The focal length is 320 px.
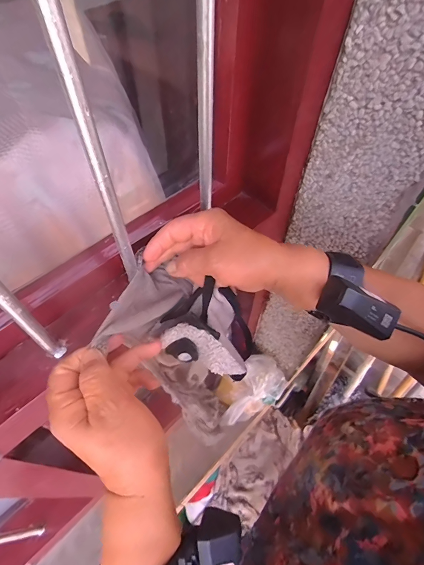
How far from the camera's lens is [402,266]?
919 millimetres

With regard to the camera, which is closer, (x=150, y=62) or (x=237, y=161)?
(x=237, y=161)

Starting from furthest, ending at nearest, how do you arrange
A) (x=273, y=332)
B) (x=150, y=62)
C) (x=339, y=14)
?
(x=273, y=332), (x=150, y=62), (x=339, y=14)

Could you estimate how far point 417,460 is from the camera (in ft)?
0.739

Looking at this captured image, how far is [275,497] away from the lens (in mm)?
306

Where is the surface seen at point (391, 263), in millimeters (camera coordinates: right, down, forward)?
(522, -55, 926)

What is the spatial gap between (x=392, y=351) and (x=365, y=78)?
25.8cm

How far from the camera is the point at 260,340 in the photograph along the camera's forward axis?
2.643ft

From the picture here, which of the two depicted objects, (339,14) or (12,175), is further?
(12,175)

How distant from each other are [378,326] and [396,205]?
0.505 ft

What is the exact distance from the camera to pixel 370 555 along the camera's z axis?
0.206 meters

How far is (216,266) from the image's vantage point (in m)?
0.279

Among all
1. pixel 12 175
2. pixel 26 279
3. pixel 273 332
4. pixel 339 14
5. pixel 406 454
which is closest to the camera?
pixel 406 454

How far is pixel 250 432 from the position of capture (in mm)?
1048

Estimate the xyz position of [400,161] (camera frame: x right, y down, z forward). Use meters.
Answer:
(0.185, -0.119, 0.314)

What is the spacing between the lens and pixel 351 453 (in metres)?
0.263

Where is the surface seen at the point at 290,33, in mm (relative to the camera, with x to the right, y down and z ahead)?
(66, -208, 267)

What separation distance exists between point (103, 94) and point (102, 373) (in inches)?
18.58

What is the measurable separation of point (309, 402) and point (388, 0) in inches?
54.11

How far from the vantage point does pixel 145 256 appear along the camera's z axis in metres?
0.321

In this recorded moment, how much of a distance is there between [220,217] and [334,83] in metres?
0.175

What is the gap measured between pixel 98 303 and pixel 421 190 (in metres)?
0.349

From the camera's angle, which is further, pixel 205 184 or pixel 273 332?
pixel 273 332
